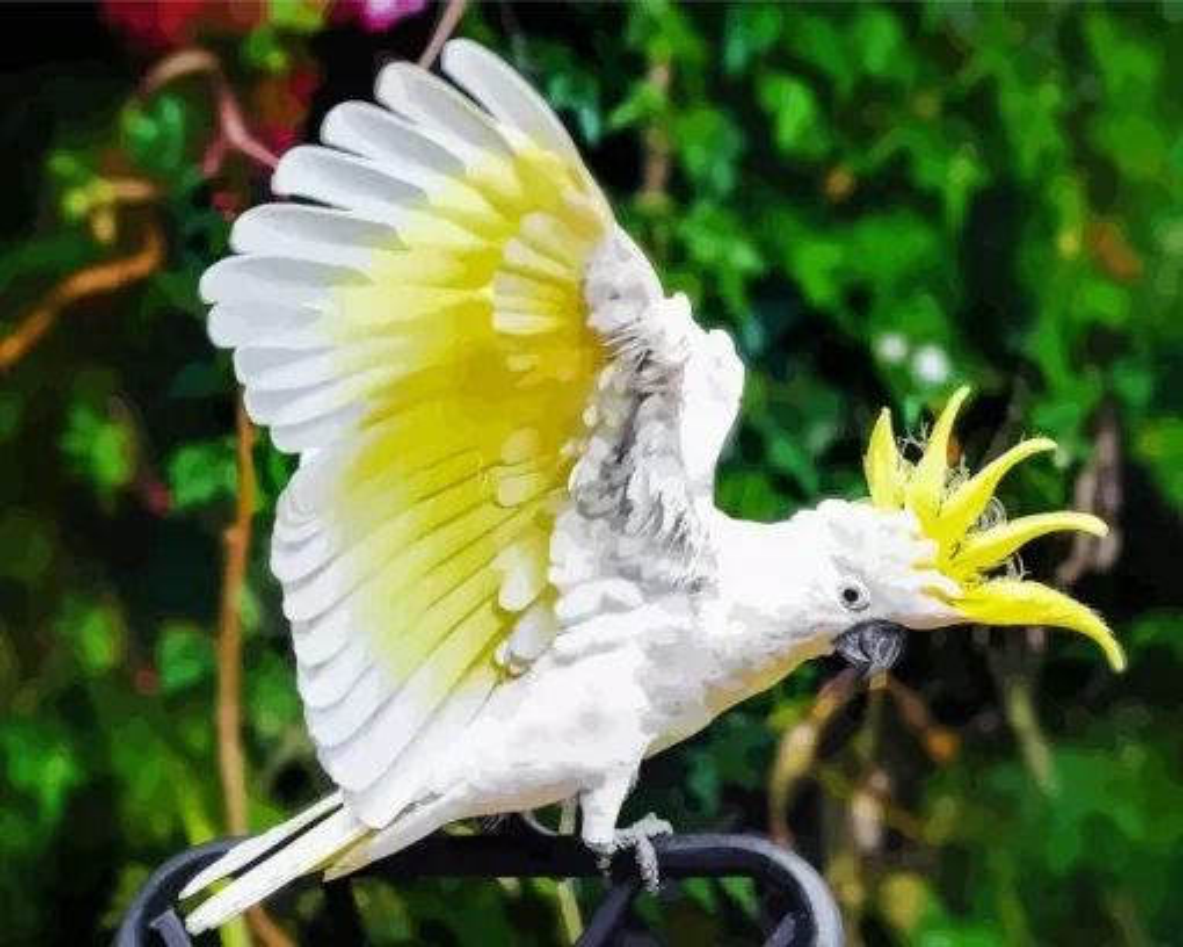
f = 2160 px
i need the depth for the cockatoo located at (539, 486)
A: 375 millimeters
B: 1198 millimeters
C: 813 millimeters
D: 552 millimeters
B
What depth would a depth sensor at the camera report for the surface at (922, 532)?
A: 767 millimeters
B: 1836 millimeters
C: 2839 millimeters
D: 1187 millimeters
D
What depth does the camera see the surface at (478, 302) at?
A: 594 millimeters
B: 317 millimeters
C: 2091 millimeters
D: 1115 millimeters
D
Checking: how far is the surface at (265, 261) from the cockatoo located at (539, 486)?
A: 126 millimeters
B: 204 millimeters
B
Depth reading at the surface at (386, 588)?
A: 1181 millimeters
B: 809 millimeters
A
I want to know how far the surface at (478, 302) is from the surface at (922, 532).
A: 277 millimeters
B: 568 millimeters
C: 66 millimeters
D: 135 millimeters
A
